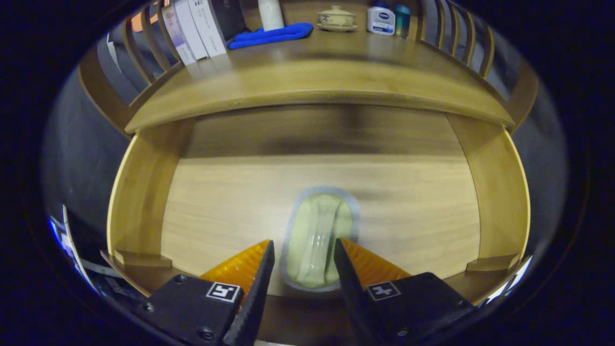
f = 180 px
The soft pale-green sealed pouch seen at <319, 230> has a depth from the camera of 17.0 centimeters.
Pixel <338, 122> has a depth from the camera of 25.7 centimeters.
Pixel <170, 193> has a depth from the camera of 21.6 centimeters.
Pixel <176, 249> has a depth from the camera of 17.1 centimeters.
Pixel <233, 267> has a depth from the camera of 9.1 centimeters.
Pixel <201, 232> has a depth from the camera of 18.6 centimeters.
